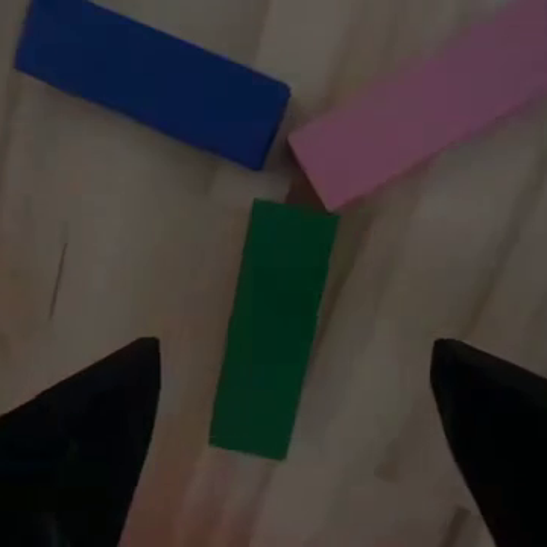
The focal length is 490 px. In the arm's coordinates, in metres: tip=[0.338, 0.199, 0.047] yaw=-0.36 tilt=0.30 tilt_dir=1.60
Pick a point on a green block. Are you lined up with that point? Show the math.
Green block: pixel (275, 328)
Going straight down, the gripper lands at: (304, 338)
Error right in the image ≈ -0.008 m
Error up in the image ≈ 0.002 m
Image right, in the arm's axes = (cos(yaw), sin(yaw)) = (cos(-0.36), sin(-0.36)) = (0.936, -0.352)
Image up, in the arm's axes = (-sin(yaw), cos(yaw)) = (0.352, 0.936)
Move = error right × image right + error up × image up = -0.008 × (0.936, -0.352) + 0.002 × (0.352, 0.936) = (-0.007, 0.005) m
Target = tip + move = (0.338, 0.199) + (-0.007, 0.005) = (0.331, 0.204) m
Length of the move = √((-0.007)² + 0.005²) = 0.009 m
Lined up (within 0.02 m)? 0.009 < 0.02, so yes
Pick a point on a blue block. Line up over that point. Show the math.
Blue block: pixel (152, 79)
Going straight down, the gripper lands at: (304, 338)
Error right in the image ≈ -0.042 m
Error up in the image ≈ 0.071 m
Image right, in the arm's axes = (cos(yaw), sin(yaw)) = (cos(-0.36), sin(-0.36)) = (0.936, -0.352)
Image up, in the arm's axes = (-sin(yaw), cos(yaw)) = (0.352, 0.936)
Move = error right × image right + error up × image up = -0.042 × (0.936, -0.352) + 0.071 × (0.352, 0.936) = (-0.014, 0.081) m
Target = tip + move = (0.338, 0.199) + (-0.014, 0.081) = (0.324, 0.280) m
Length of the move = √((-0.014)² + 0.081²) = 0.082 m
Lined up already (within 0.02 m)? 0.082 ≥ 0.02, so no
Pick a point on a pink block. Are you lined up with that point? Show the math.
Pink block: pixel (444, 99)
Going straight down, the gripper lands at: (304, 338)
Error right in the image ≈ 0.036 m
Error up in the image ≈ 0.065 m
Image right, in the arm's axes = (cos(yaw), sin(yaw)) = (cos(-0.36), sin(-0.36)) = (0.936, -0.352)
Image up, in the arm's axes = (-sin(yaw), cos(yaw)) = (0.352, 0.936)
Move = error right × image right + error up × image up = 0.036 × (0.936, -0.352) + 0.065 × (0.352, 0.936) = (0.057, 0.048) m
Target = tip + move = (0.338, 0.199) + (0.057, 0.048) = (0.395, 0.247) m
Length of the move = √(0.057² + 0.048²) = 0.075 m
Lined up (within 0.02 m)? 0.075 ≥ 0.02, so no
